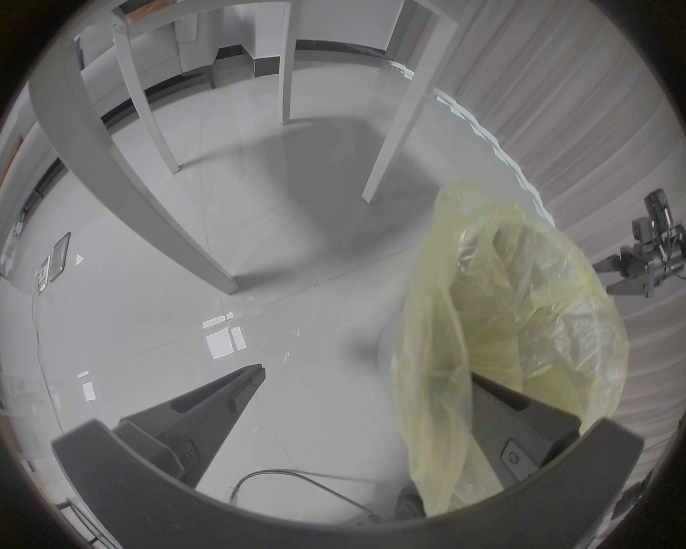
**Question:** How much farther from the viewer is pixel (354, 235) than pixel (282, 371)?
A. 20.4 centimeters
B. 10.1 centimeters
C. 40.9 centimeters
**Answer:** B.

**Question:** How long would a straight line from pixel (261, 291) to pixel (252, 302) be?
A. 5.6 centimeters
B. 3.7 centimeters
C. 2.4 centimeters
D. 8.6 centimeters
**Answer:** C.

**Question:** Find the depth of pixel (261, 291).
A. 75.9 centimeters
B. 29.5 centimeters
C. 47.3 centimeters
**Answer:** B.

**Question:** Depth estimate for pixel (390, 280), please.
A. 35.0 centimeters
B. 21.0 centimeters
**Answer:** A.

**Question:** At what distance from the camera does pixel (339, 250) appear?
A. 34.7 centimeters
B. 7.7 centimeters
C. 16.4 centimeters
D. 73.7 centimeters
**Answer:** A.

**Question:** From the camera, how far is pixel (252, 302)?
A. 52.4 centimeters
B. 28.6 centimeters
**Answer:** B.

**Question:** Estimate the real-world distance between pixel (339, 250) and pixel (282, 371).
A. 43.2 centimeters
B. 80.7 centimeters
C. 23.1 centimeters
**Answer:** C.

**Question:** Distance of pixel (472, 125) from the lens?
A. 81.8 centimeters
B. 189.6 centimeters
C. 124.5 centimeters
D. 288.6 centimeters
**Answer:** A.

